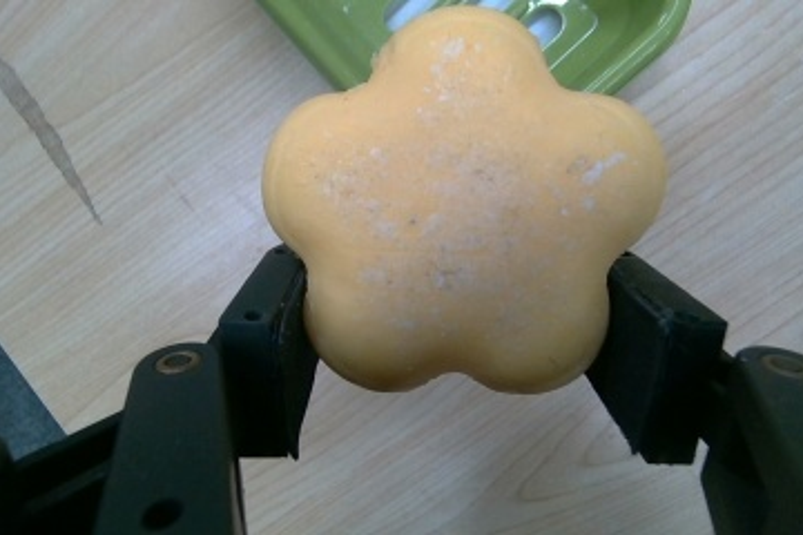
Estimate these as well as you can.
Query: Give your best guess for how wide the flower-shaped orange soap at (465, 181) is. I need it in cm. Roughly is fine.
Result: Around 6 cm across.
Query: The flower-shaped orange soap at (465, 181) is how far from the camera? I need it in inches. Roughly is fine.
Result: About 3 in.
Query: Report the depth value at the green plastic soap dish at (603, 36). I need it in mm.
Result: It's roughly 154 mm from the lens.
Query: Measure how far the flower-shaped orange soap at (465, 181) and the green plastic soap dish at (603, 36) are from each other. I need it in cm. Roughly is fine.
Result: Roughly 12 cm in a straight line.
